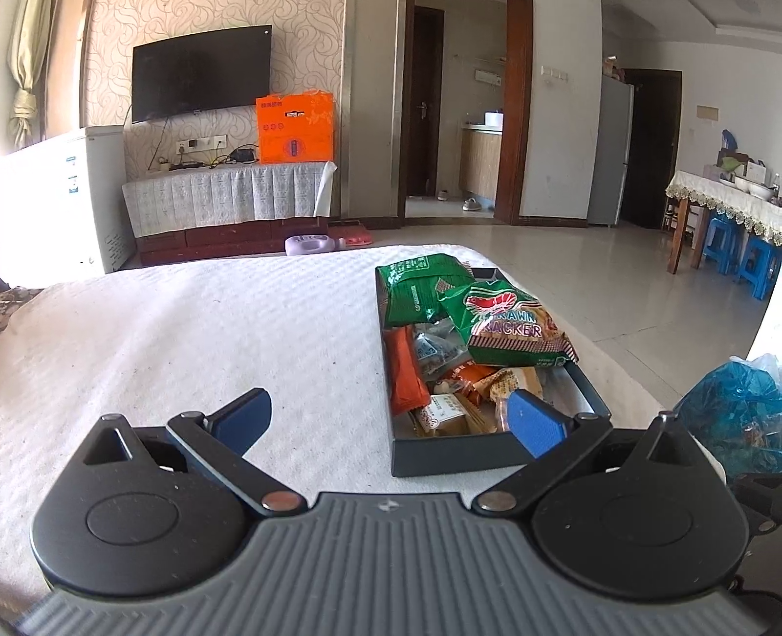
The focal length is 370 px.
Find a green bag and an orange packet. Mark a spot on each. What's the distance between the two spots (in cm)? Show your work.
Green bag: at (420, 293), depth ≈ 40.9 cm
Orange packet: at (404, 377), depth ≈ 29.5 cm
Offset in the image plane ≈ 7.5 cm
Depth offset = 40.9 - 29.5 = 11.4 cm
Straight-line distance = √(offset in the image plane² + depth offset²) = √(7.5² + 11.4²) = 13.6 cm
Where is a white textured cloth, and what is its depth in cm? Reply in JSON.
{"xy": [195, 342], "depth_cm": 38.0}
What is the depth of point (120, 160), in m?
1.634
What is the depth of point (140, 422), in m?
0.259
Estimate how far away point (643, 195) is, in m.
3.389
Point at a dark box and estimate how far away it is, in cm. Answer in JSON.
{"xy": [455, 457], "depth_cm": 23.6}
